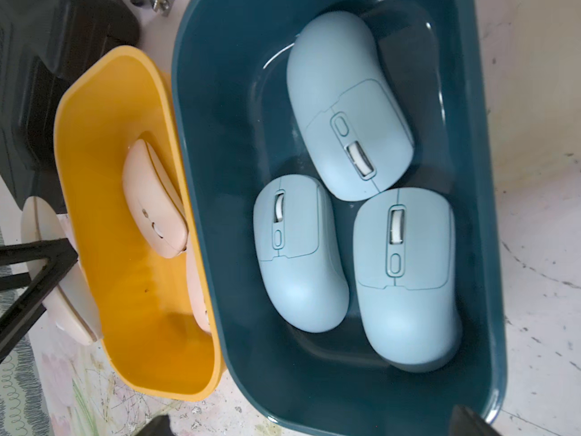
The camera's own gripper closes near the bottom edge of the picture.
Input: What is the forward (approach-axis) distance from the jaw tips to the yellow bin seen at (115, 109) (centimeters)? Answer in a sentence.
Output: Only counting the approach direction, the yellow bin seen at (115, 109) is forward of the fingertip plane by 22.4 cm.
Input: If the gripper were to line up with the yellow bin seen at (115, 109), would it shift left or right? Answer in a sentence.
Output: For alignment with the yellow bin seen at (115, 109), the direction of travel is left.
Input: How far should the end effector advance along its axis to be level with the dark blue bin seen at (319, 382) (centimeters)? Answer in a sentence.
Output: The approach-axis offset between the TCP and the dark blue bin seen at (319, 382) is 9.5 cm.
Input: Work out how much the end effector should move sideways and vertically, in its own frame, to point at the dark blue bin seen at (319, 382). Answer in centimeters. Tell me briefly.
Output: Go 0.5 cm right and 8.3 cm down.
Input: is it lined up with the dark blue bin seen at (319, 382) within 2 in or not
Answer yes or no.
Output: no
